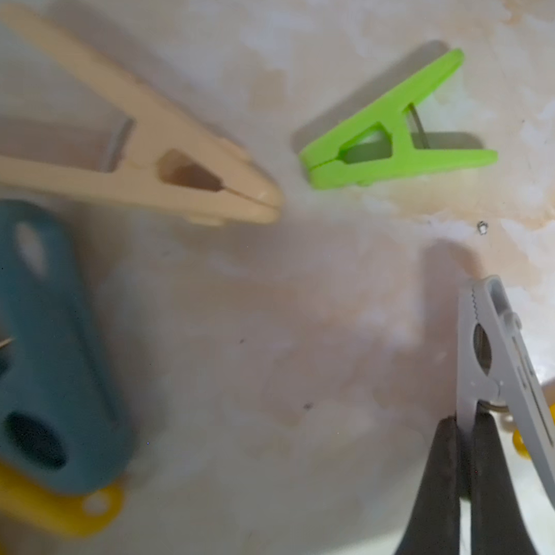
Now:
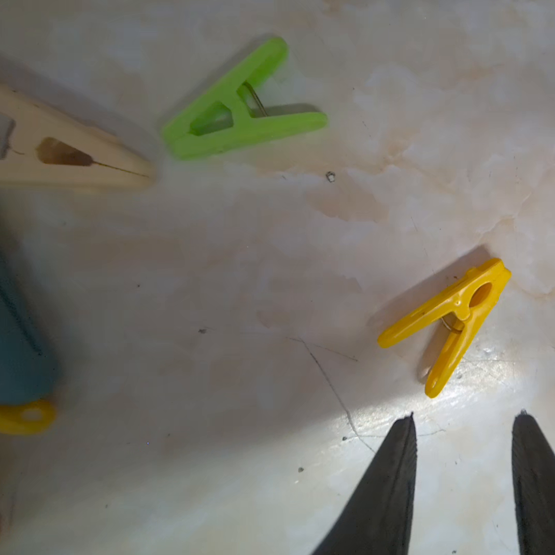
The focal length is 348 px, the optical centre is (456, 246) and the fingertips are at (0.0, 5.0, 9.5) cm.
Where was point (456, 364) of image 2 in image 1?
out of view
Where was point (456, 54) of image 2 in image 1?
out of view
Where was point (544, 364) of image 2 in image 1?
out of view
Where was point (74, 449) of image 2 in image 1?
[136, 546]
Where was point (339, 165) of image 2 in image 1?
[493, 214]
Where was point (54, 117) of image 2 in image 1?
[182, 122]
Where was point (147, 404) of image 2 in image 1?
[230, 495]
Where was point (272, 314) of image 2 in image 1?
[391, 392]
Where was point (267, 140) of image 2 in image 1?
[417, 174]
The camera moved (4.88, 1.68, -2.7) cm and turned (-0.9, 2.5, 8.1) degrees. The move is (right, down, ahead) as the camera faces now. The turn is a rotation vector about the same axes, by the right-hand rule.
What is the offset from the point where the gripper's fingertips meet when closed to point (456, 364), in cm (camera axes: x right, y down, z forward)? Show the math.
Match in image 1: out of view, so can't triangulate
Depth by eye ≈ 13.6 cm
Right of the camera ≈ 0.0 cm
Down from the camera ≈ 4.3 cm
From the fingertips = (right, down, depth) - fingertips = (0.0, 4.3, 13.6) - (0.0, 5.0, 9.5) = (0.0, -0.7, 4.1) cm
Between the fingers? no
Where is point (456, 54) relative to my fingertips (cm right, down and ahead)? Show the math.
Match in image 1: out of view, so can't triangulate
Depth by eye ≈ 14.2 cm
Right of the camera ≈ 0.0 cm
Down from the camera ≈ -7.3 cm
From the fingertips = (right, down, depth) - fingertips = (0.0, -7.3, 14.2) - (0.0, 5.0, 9.5) = (0.0, -12.3, 4.7) cm
Between the fingers? no
